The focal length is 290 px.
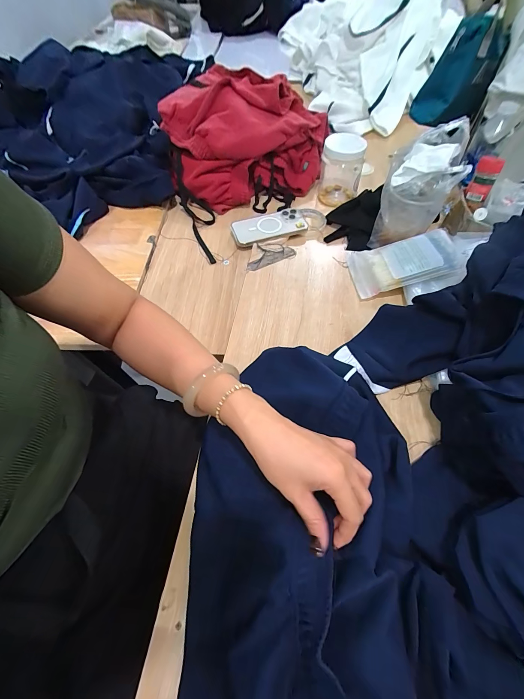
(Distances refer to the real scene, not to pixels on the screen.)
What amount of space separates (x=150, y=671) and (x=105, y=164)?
0.879 meters

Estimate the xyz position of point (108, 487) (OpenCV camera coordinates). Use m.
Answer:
(-0.168, 0.154, 0.329)

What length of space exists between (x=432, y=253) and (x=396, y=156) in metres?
0.179

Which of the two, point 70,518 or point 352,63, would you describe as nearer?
point 70,518

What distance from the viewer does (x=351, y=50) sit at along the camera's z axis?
35.68 inches

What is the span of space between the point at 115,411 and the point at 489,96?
34.76 inches

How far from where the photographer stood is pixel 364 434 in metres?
0.326

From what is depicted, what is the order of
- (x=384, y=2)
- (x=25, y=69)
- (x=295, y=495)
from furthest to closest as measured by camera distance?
(x=384, y=2) → (x=25, y=69) → (x=295, y=495)

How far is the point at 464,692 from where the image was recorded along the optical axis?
0.738 feet

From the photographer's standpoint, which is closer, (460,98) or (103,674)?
(103,674)

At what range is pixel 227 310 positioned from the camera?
1.803ft

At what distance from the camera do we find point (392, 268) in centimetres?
47.8

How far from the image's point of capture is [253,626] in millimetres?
250

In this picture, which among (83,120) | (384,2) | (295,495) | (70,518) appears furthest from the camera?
(384,2)

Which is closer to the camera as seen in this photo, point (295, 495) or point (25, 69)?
point (295, 495)

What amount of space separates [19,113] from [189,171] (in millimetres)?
463

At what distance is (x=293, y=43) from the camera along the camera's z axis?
125.3 cm

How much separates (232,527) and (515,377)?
0.328 m

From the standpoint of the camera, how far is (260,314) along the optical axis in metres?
0.490

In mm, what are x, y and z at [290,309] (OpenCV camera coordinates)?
(53, -67, 489)

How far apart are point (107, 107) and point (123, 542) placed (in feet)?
3.270

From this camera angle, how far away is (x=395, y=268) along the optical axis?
1.560 ft

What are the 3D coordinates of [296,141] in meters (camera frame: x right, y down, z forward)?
(0.088, -0.491, 0.681)
